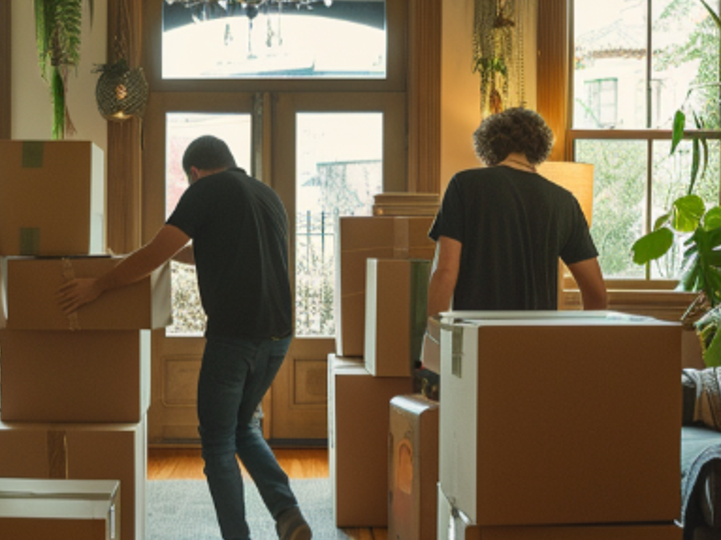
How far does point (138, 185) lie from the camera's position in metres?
5.72

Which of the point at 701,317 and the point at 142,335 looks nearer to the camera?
the point at 142,335

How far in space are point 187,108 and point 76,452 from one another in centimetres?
287

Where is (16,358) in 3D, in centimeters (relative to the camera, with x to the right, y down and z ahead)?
(-107, 28, 336)

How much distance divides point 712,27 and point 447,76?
4.70 feet

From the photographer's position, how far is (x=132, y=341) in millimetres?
3390

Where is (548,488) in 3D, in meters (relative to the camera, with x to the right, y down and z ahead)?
(0.39, 0.46, 2.34)

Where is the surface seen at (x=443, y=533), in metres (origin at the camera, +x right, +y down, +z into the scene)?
(0.19, 0.63, 2.65)

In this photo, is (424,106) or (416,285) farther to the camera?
(424,106)

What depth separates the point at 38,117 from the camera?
224 inches

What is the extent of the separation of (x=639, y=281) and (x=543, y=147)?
8.75 feet

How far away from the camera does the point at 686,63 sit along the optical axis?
596 cm

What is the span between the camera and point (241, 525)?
3302mm

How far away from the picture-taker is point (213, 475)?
331cm

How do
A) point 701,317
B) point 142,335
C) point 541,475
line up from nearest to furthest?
point 541,475
point 142,335
point 701,317

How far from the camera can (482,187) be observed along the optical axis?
10.9 feet

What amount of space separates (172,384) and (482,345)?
368 centimetres

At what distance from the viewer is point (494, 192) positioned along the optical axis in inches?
130

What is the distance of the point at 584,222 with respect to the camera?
3.36 meters

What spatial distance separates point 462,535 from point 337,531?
168 centimetres

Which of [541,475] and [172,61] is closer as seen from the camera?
[541,475]

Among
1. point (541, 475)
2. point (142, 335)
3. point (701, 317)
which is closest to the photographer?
point (541, 475)

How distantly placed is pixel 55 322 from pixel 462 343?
1419mm
